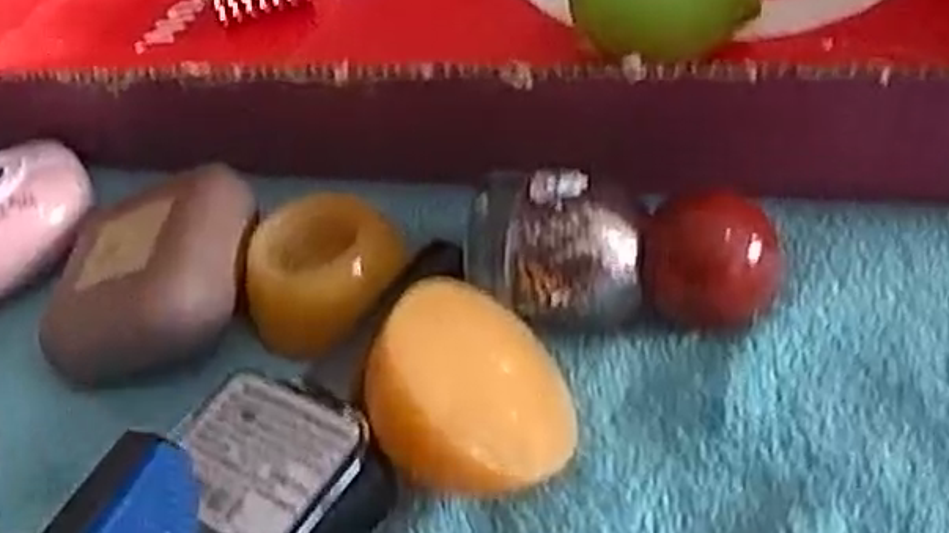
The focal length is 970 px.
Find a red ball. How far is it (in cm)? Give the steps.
Position in the image: (713, 258)
Opposite edges: (643, 264), (782, 259)
Apparent size = √((782 − 643)² + (264 − 259)²) = 139 px
Real size ≈ 2.5 cm
Depth = focal length × real size / apparent size = 970 × 2.5 / 139 = 17.4 cm
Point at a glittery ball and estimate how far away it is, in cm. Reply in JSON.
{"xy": [561, 247], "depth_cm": 17.3}
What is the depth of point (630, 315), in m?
0.180
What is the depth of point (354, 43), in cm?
27.0
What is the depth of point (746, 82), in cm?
17.0
